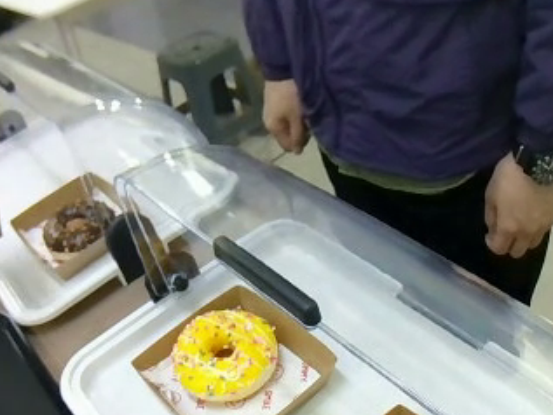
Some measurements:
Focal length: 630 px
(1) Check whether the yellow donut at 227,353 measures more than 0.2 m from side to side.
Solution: no
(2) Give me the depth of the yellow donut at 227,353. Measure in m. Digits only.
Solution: 0.564
